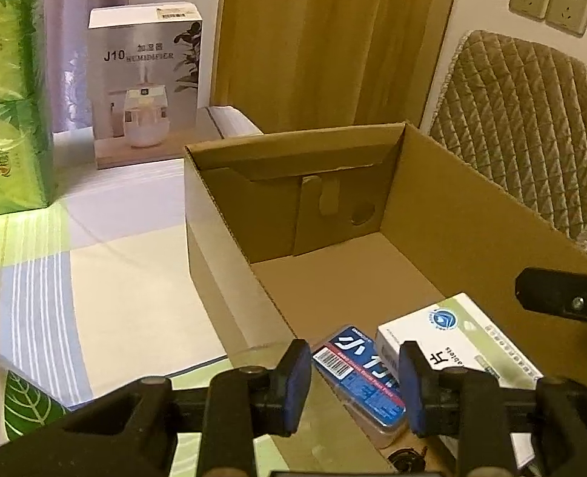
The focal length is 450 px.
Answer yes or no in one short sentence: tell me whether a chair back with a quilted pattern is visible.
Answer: Yes, a quilted chair back is visible.
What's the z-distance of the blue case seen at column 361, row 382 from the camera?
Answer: I'd estimate 28.7 centimetres.
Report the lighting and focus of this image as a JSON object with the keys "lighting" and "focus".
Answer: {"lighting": "warm indoor light, with shadow inside the box", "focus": "mostly clear, slightly soft"}
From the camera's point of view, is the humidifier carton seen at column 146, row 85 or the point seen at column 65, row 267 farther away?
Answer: It would be the humidifier carton.
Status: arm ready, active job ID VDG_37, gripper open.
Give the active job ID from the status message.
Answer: VDG_37
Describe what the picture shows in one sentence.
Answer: A dark gripper is positioned over an open cardboard box holding a blue packet and a white carton, on a table with a humidifier box and a green package behind.
